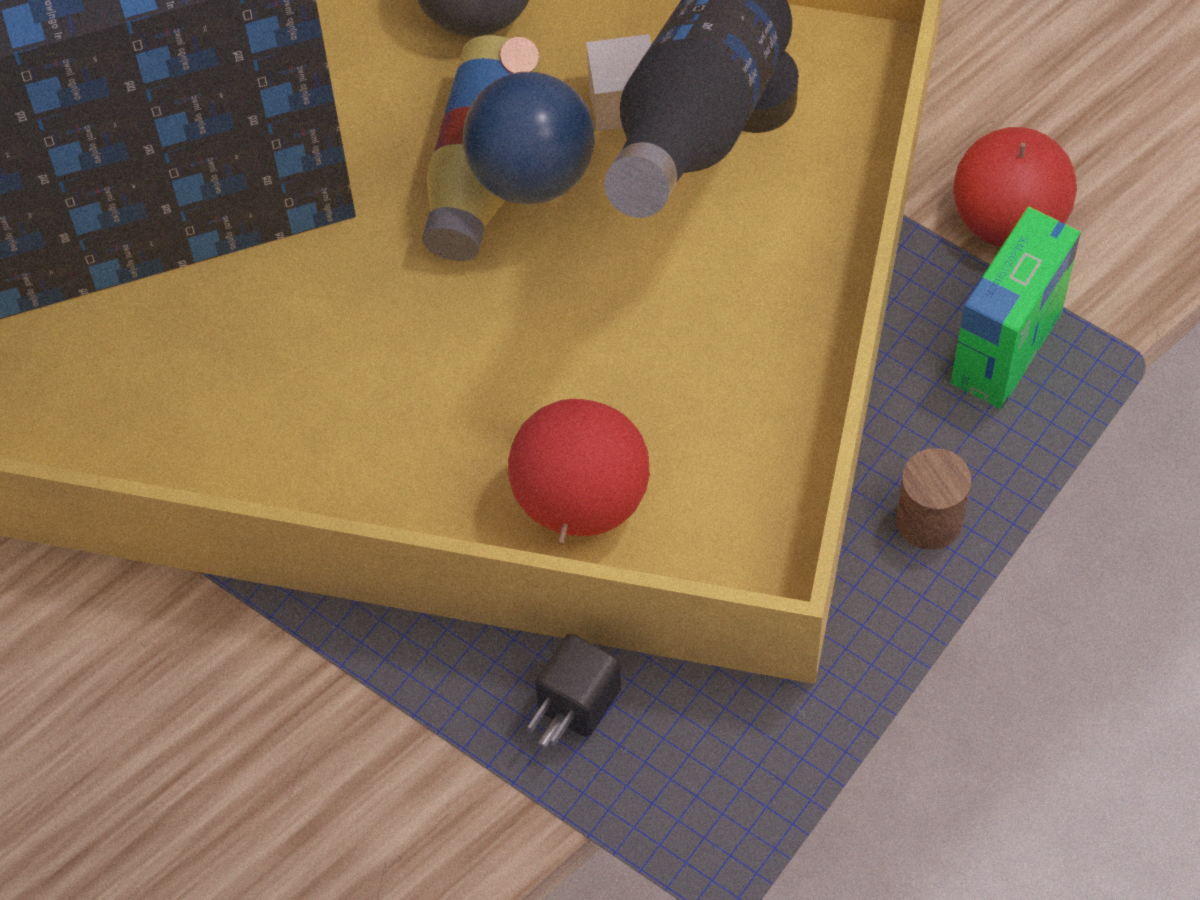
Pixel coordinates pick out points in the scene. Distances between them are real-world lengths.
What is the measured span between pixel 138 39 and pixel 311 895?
403mm

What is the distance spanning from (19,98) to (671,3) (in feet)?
1.294

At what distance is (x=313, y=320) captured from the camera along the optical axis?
1.440m

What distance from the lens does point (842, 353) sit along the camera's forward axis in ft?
4.667

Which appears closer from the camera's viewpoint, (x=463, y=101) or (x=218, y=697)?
(x=218, y=697)

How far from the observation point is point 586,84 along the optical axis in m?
1.506

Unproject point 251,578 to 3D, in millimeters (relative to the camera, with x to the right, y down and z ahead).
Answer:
(-170, 63, 1370)

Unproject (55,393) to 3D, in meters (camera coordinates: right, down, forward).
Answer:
(-0.277, -0.029, 1.423)

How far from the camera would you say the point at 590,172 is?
1.479 m

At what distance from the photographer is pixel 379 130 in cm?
149.5

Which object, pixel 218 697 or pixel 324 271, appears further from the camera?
pixel 324 271

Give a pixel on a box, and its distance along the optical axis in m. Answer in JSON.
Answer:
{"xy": [1014, 307], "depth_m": 1.346}

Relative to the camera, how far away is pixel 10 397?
142.2cm

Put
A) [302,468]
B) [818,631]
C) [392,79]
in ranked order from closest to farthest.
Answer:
[818,631]
[302,468]
[392,79]

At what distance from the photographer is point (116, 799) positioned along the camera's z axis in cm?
132.1

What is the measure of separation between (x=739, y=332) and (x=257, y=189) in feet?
0.838

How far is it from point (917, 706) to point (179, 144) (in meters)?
0.820

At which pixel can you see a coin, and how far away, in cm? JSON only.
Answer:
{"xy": [519, 55], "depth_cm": 146.2}

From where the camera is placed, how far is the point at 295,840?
4.296 feet
